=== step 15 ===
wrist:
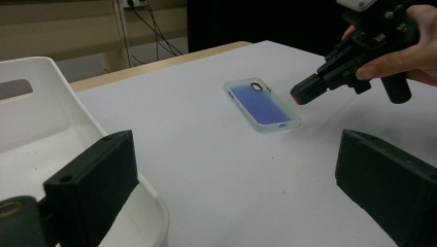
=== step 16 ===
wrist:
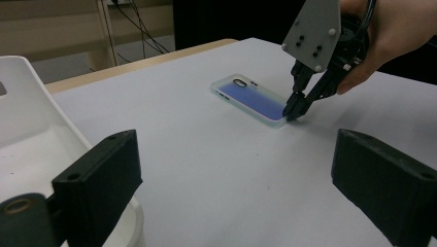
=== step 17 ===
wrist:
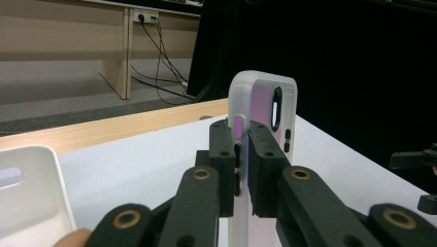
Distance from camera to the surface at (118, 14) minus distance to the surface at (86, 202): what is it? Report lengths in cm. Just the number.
115.3
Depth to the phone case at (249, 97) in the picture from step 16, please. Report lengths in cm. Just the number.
37.8
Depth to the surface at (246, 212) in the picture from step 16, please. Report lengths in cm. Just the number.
20.2
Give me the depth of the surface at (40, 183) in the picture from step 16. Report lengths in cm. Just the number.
21.7
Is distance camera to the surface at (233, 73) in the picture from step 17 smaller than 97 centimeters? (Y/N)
N
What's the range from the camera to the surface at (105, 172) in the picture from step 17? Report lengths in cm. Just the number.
31.7
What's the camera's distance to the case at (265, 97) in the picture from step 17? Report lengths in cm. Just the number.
12.8
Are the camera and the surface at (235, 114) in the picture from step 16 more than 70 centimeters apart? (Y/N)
N
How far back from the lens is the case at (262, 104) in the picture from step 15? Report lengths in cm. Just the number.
36.6
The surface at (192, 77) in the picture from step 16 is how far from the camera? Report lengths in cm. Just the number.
43.8
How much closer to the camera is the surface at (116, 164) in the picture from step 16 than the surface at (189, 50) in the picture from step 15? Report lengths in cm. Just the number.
152.9
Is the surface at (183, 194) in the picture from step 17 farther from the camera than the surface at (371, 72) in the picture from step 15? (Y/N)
N
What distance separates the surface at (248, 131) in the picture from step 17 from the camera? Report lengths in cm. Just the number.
10.1
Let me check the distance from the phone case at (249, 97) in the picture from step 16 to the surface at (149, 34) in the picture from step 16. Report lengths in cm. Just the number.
164.2
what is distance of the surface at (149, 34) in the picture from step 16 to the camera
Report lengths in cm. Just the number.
175.9
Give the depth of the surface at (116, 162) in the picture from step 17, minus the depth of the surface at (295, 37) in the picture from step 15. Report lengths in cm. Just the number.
-85.4
